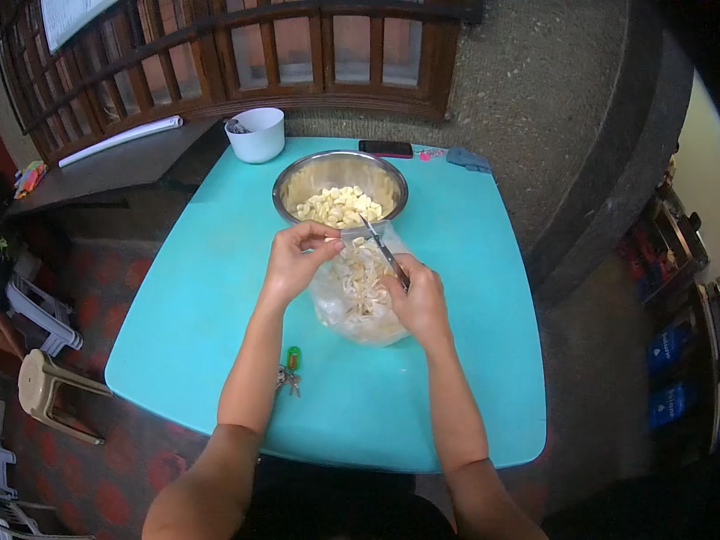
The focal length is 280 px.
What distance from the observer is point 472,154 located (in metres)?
0.81

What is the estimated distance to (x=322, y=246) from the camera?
0.34 metres

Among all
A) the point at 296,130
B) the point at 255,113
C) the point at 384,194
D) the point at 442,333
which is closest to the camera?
the point at 442,333

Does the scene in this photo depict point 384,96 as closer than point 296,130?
Yes

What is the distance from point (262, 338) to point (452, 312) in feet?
1.19

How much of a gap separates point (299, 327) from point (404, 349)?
0.19 metres

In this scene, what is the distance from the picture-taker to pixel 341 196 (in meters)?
0.65

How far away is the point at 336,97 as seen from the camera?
739mm

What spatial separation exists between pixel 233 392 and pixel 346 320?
7.85 inches

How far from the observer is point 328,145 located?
82.7 cm

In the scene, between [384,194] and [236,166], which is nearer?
[384,194]

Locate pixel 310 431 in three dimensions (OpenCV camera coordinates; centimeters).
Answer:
(-7.1, 25.2, 37.3)

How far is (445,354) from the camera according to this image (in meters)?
0.31

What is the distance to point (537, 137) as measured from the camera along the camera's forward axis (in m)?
0.74

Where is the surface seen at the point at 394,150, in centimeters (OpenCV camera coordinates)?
(11.3, -37.0, 79.8)

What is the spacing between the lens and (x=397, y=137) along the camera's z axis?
33.28 inches

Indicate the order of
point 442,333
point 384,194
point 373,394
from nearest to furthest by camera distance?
point 442,333
point 373,394
point 384,194

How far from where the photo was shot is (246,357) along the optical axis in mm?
305

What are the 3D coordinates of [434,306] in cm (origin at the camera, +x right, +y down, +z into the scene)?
(8.7, 4.2, 31.0)

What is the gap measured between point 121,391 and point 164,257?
341mm

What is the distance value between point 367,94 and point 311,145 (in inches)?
9.67

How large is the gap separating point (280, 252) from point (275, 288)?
1.73 inches

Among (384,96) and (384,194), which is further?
(384,96)
